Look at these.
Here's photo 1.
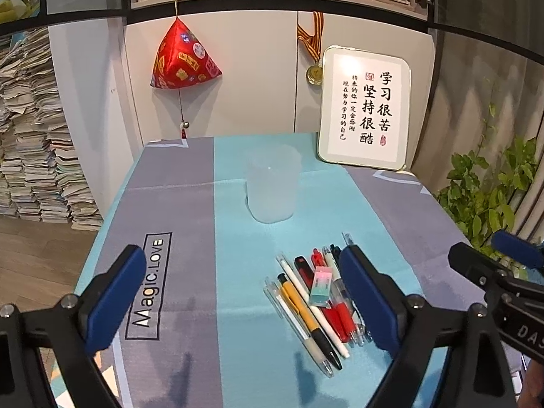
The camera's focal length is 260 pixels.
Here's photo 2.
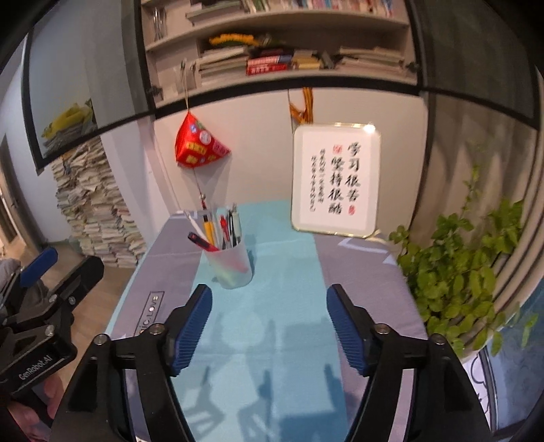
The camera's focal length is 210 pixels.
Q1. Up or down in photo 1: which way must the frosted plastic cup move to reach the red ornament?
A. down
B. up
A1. B

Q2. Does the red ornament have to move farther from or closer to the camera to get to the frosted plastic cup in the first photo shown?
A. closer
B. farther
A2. A

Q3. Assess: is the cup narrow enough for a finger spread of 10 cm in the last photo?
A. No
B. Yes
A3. B

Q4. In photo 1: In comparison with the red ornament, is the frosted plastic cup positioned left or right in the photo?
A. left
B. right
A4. B

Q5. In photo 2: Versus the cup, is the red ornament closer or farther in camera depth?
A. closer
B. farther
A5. B

